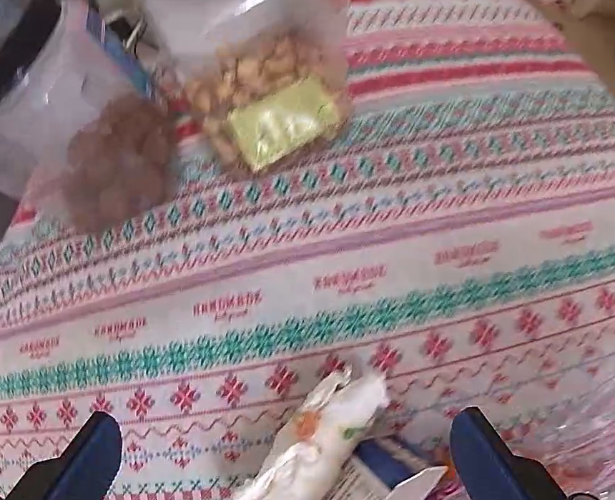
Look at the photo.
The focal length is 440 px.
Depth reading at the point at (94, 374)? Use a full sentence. The camera sees the point at (94, 374) at a depth of 244 mm.
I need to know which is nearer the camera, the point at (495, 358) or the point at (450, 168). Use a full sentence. In the depth comparison of the point at (495, 358) and the point at (450, 168), the closer one is the point at (495, 358).
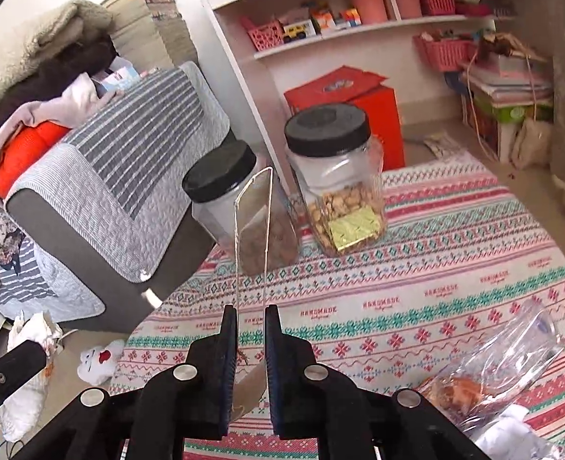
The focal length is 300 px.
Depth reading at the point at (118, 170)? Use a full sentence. The camera sees the point at (118, 170) at a depth of 528 mm.
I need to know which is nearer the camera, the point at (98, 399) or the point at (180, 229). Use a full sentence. In the depth comparison of the point at (98, 399) and the point at (180, 229), the closer one is the point at (98, 399).
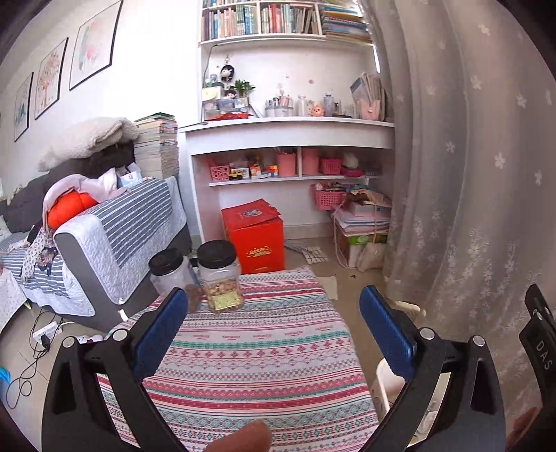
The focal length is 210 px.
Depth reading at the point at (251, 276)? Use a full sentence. The camera sees the point at (251, 276) at a depth of 627 mm.
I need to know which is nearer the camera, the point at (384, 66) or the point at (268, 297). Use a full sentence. In the depth comparison of the point at (384, 66) and the point at (268, 297), the closer one is the point at (268, 297).
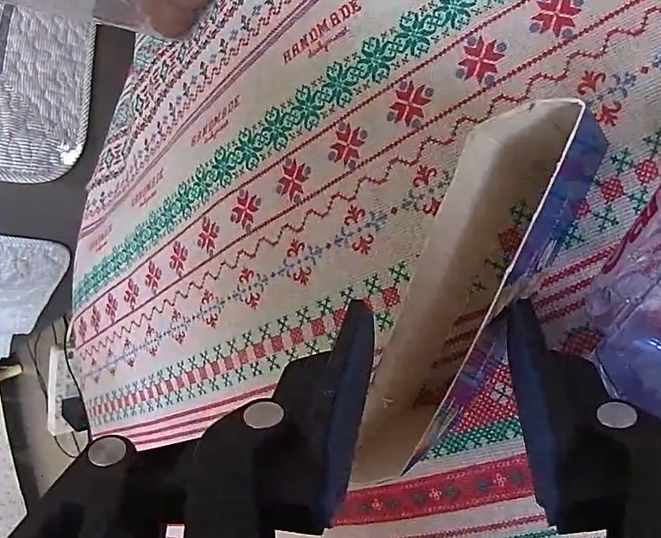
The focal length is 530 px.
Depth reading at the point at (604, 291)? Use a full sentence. The camera sees the point at (604, 291) at a depth of 127 mm.
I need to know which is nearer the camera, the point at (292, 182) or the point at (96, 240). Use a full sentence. In the depth comparison of the point at (292, 182) and the point at (96, 240), the closer one is the point at (292, 182).
